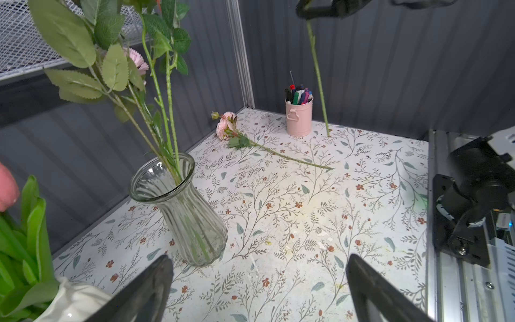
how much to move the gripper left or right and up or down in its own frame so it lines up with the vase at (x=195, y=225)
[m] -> 0.106 left, then 0.144 down
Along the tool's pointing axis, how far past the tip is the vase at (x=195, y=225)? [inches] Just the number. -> 6.6
